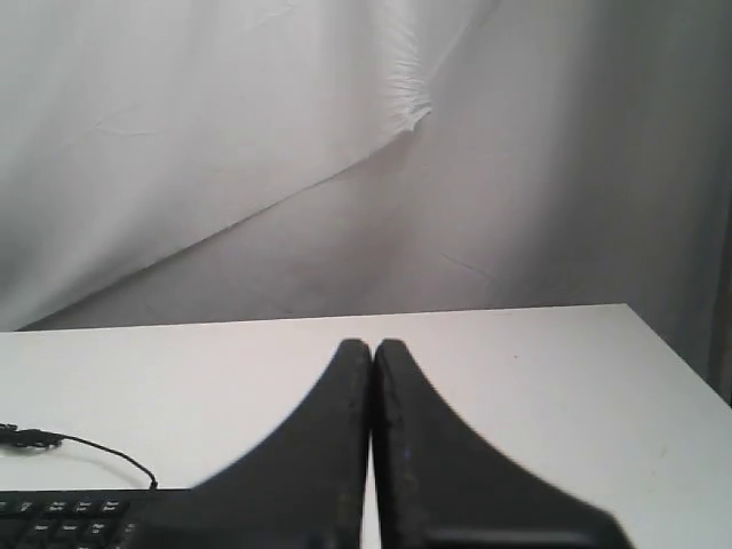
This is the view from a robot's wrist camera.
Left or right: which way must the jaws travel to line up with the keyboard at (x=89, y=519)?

It's left for the keyboard at (x=89, y=519).

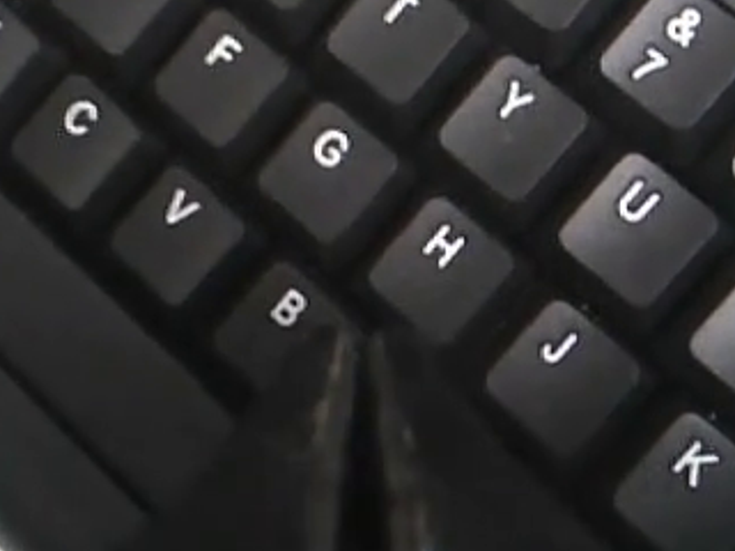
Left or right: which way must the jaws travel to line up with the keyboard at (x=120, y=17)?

It's left for the keyboard at (x=120, y=17).

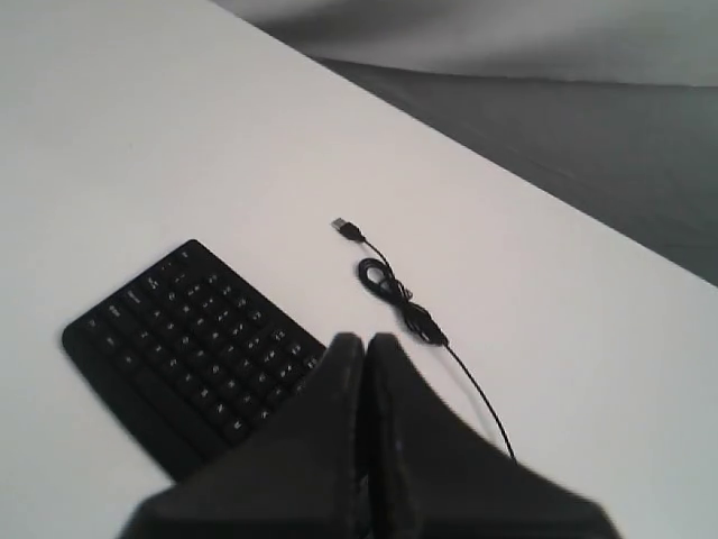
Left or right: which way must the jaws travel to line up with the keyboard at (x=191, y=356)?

It's left for the keyboard at (x=191, y=356).

